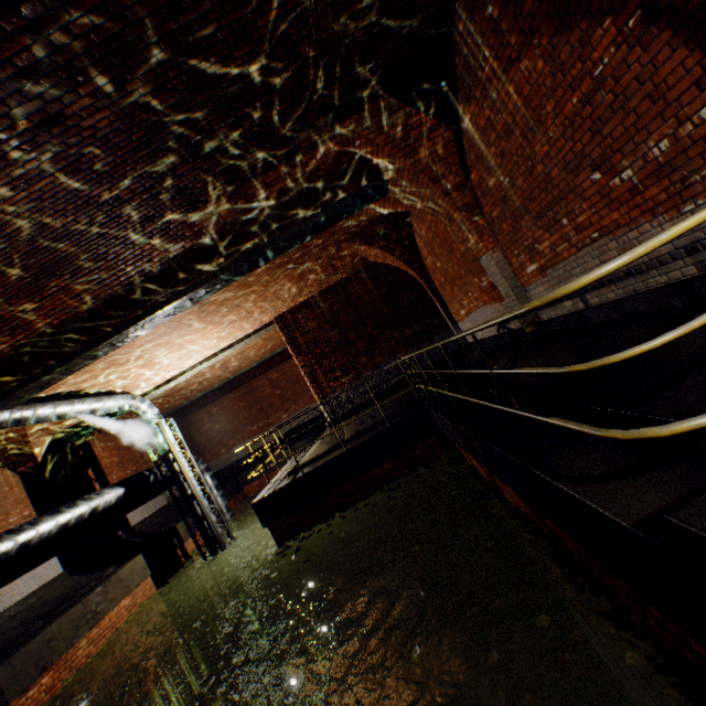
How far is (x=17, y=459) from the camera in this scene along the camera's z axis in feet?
35.2

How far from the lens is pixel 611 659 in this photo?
4.42m

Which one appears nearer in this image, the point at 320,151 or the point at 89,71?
the point at 89,71

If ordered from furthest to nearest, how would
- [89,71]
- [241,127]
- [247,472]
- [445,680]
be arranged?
[247,472], [445,680], [241,127], [89,71]

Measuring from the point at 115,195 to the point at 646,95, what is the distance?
216 inches

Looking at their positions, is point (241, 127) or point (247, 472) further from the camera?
point (247, 472)

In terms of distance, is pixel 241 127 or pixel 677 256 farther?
pixel 241 127

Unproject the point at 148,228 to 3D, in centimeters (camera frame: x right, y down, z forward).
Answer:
(-293, -177, 505)

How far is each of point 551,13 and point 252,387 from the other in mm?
20492

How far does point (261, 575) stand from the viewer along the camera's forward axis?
15594mm

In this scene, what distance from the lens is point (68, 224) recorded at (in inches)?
169

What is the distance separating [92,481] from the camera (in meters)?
13.3

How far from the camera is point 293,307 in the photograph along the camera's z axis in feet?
37.4

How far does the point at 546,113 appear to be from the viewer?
12.8 feet

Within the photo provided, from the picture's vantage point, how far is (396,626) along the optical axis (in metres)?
8.53

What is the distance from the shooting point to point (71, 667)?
776 cm

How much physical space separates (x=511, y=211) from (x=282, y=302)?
7.18 meters

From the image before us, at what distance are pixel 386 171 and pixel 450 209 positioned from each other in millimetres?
1341

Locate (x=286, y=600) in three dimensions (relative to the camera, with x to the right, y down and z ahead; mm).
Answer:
(-2693, 9992, 14242)

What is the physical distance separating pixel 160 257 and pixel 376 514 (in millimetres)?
7333

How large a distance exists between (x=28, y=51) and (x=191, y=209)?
2.66m

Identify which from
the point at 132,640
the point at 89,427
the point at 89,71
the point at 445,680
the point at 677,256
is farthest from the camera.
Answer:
the point at 89,427

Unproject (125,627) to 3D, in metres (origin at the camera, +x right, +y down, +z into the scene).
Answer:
(-6.00, 7.22, 9.30)
